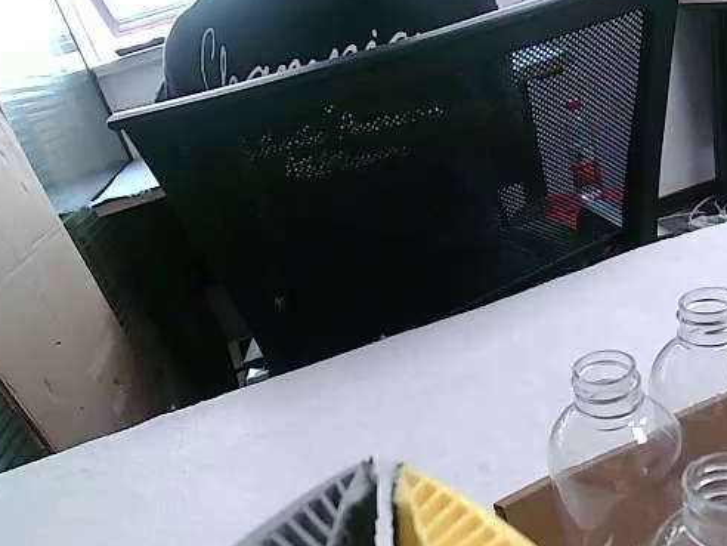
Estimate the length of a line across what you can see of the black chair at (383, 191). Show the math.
Physical size ≈ 49.8 cm
Endpoints: (198, 243), (663, 113)
Apparent size = √((663 - 198)² + (243 - 113)²) = 483 px
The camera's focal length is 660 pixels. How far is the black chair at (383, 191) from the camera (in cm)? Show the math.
Distance from the camera = focal length × physical size / apparent size = 660 × 49.8 / 483 = 68.0 cm
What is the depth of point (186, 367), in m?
2.23
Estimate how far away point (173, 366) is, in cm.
213.4
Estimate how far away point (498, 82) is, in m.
0.63
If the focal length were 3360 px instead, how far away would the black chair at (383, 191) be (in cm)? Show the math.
Distance from the camera = focal length × physical size / apparent size = 3360 × 49.8 / 483 = 346.4 cm
